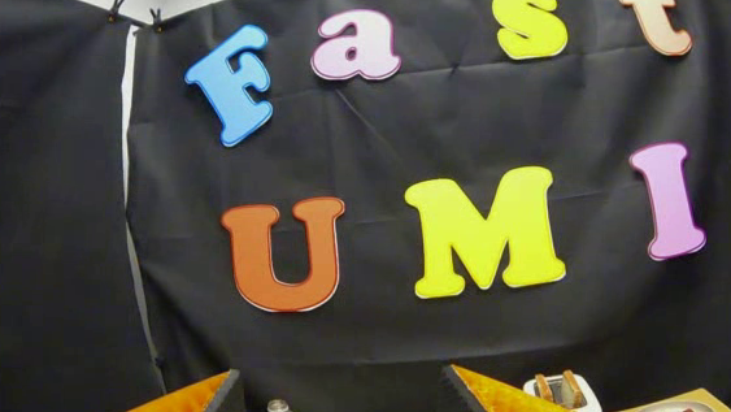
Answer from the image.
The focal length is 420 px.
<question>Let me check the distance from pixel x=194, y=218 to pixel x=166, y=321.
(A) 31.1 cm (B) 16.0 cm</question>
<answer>A</answer>
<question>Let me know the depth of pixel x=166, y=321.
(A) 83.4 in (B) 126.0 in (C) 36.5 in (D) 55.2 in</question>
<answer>C</answer>
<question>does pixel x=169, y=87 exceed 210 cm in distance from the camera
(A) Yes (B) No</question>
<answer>B</answer>
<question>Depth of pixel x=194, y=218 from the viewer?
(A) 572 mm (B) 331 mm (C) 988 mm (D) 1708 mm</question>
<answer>C</answer>
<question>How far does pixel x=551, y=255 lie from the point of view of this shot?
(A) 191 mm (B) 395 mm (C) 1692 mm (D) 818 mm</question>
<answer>D</answer>
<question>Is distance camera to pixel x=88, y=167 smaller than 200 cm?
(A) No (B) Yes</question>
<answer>B</answer>
